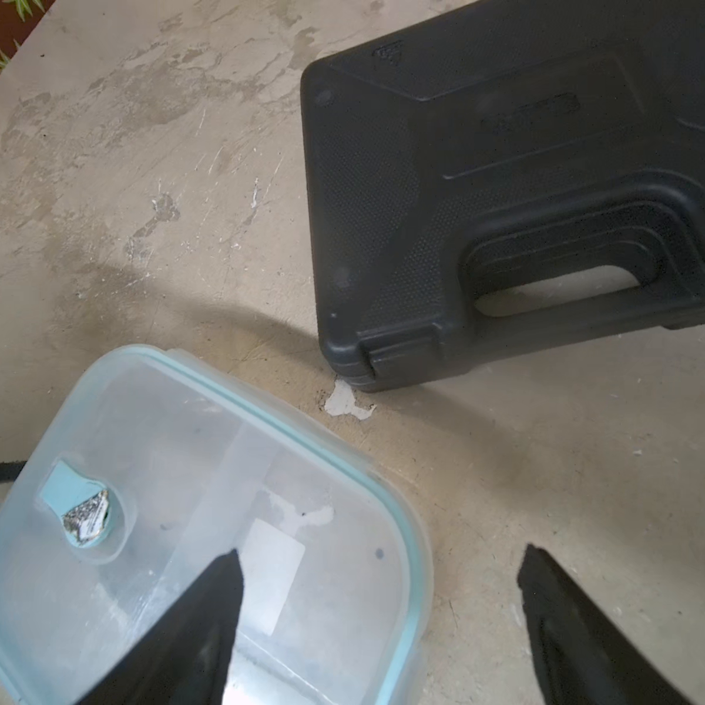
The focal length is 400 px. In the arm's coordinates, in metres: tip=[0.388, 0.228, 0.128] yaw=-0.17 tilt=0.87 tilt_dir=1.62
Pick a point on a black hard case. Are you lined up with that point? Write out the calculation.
Black hard case: at (579, 183)
Spot straight below the gripper: (435, 548)
Gap right in the picture ≈ 0.076 m
Gap up in the picture ≈ 0.140 m
Picture right, in the arm's axes = (cos(yaw), sin(yaw)) = (cos(-0.17), sin(-0.17)) = (0.986, -0.169)
Picture up, in the arm's axes = (-sin(yaw), cos(yaw)) = (0.169, 0.986)
Move = gap right × picture right + gap up × picture up = 0.076 × (0.986, -0.169) + 0.140 × (0.169, 0.986) = (0.099, 0.125) m
Target = tip + move = (0.388, 0.228) + (0.099, 0.125) = (0.487, 0.353) m
Length of the move = √(0.099² + 0.125²) = 0.159 m
Lined up (within 0.02 m)? 0.159 ≥ 0.02, so no
